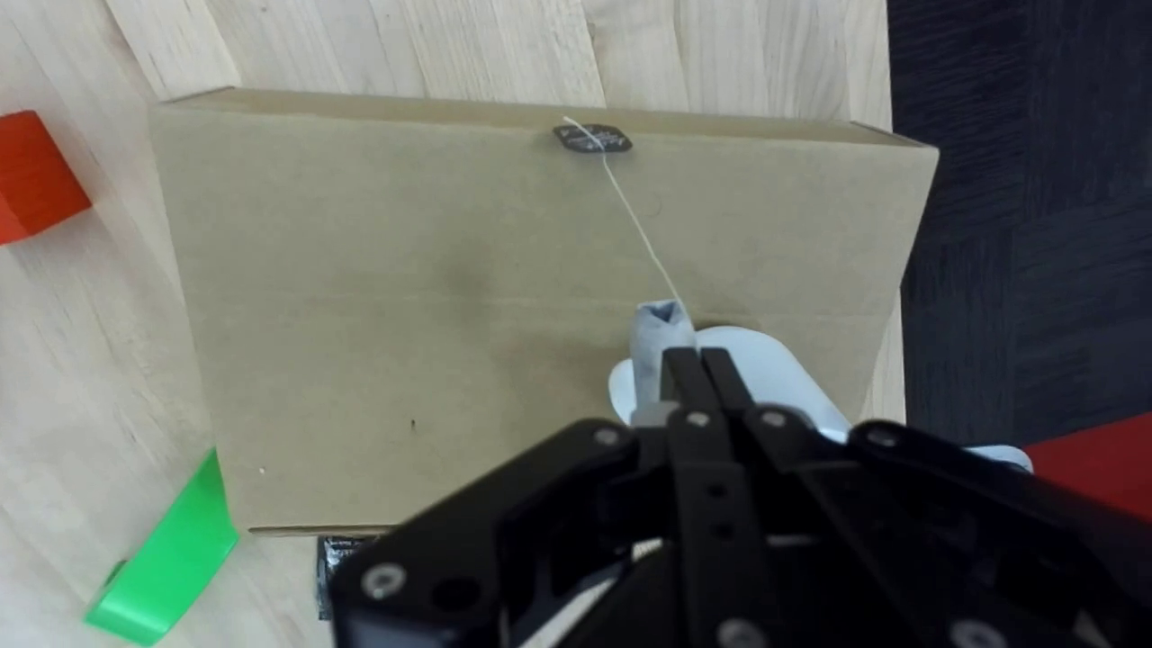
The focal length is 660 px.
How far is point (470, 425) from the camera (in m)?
0.319
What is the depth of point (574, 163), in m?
0.268
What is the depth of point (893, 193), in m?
0.288
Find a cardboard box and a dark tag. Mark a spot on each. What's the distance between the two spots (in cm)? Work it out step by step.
Cardboard box: pixel (418, 273), depth ≈ 28.2 cm
Dark tag: pixel (578, 142), depth ≈ 26.4 cm
Offset across the image ≈ 8.5 cm
Depth offset = 28.2 - 26.4 = 1.8 cm
Total distance = sqrt(offset across the image^2 + depth offset^2) = sqrt(8.5^2 + 1.8^2) = 8.7 cm
